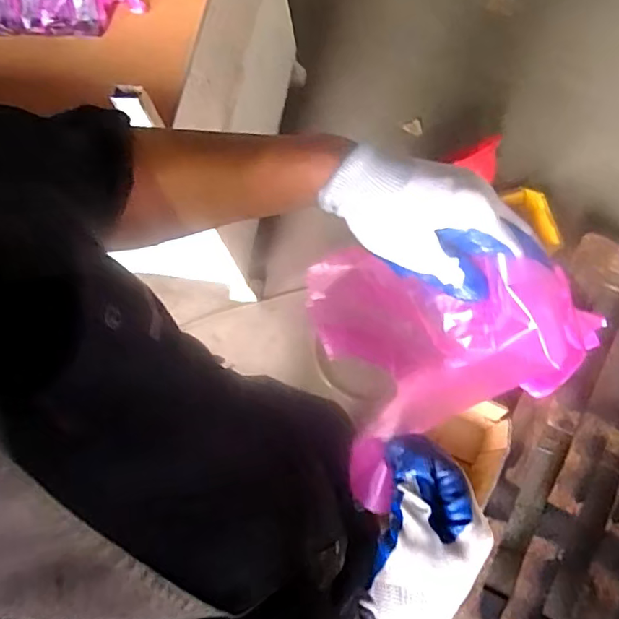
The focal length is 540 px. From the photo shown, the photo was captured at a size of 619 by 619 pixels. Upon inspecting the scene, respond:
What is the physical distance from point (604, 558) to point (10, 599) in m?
1.30

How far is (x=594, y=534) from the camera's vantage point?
1.19 meters

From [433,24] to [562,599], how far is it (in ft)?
6.04

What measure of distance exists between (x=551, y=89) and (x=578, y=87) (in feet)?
0.28

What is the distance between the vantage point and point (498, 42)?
1883mm

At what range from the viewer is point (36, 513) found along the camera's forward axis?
0.686 ft

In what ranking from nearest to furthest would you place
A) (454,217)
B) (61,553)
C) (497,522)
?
(61,553) < (454,217) < (497,522)

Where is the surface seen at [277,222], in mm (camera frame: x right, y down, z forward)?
(-83, -248, 1529)

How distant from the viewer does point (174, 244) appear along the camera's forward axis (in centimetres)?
138.7

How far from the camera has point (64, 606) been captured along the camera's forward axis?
0.21 metres

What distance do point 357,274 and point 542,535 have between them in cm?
105.0

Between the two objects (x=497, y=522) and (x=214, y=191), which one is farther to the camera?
(x=497, y=522)

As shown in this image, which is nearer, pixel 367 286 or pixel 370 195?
pixel 370 195

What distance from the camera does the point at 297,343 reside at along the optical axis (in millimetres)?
1641

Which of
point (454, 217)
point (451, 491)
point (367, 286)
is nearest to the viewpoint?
point (454, 217)

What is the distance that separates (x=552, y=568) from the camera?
3.774 ft

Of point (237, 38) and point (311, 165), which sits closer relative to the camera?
point (311, 165)

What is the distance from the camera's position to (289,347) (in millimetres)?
1648

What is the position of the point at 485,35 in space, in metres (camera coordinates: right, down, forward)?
(0.637, -0.982, 1.894)

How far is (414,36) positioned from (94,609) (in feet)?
6.90

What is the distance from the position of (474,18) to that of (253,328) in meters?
1.36

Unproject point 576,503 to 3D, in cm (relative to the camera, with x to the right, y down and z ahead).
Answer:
(61.2, 44.2, 118.6)

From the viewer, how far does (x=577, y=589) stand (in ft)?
3.81
